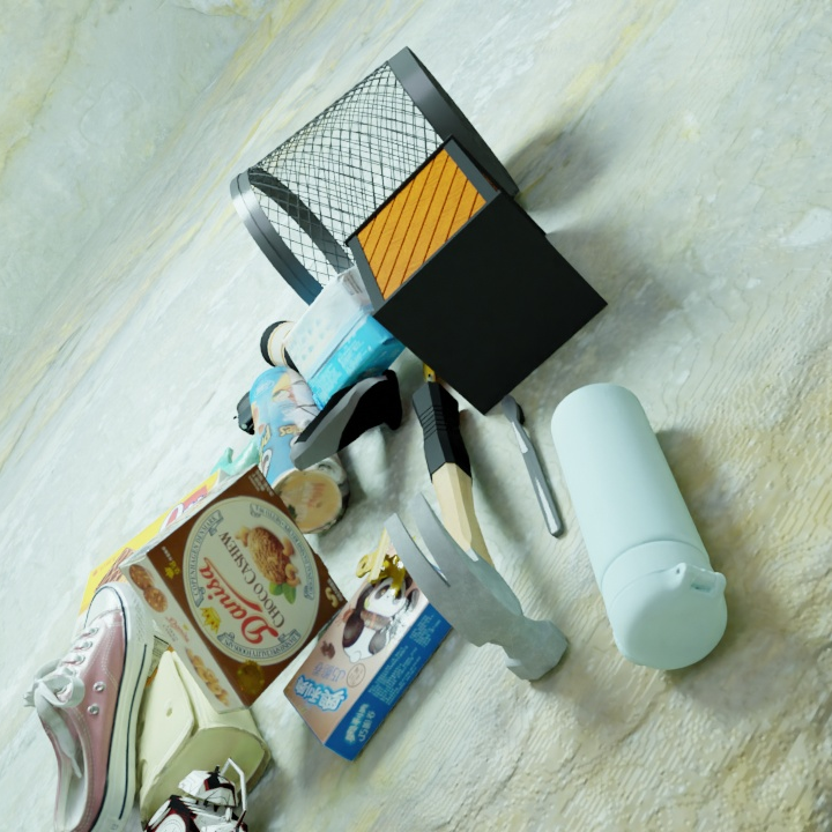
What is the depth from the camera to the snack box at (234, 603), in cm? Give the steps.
Edges: (185, 516), (291, 663)
Real span parallel to the image plane ≈ 14.5 cm
Span in the image = √((291 - 185)² + (663 - 516)²) = 181 px
Focal length ≈ 1060 px
Distance = focal length · real span / span in the image = 1060 · 14.5 / 181 = 84.9 cm
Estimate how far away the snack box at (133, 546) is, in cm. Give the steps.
Edges: (219, 469), (80, 612)
Real span parallel to the image plane ≈ 21.2 cm
Span in the image = √((219 - 80)² + (612 - 469)²) = 199 px
Distance = focal length · real span / span in the image = 1060 · 21.2 / 199 = 112.9 cm
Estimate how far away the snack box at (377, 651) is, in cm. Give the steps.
Edges: (416, 585), (310, 728)
Real span parallel to the image plane ≈ 13.5 cm
Span in the image = √((416 - 310)² + (728 - 585)²) = 178 px
Distance = focal length · real span / span in the image = 1060 · 13.5 / 178 = 80.4 cm
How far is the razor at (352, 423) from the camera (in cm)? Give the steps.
Edges: (291, 446), (400, 397)
Real span parallel to the image plane ≈ 11.0 cm
Span in the image = √((400 - 291)² + (446 - 397)²) = 120 px
Distance = focal length · real span / span in the image = 1060 · 11.0 / 120 = 97.2 cm
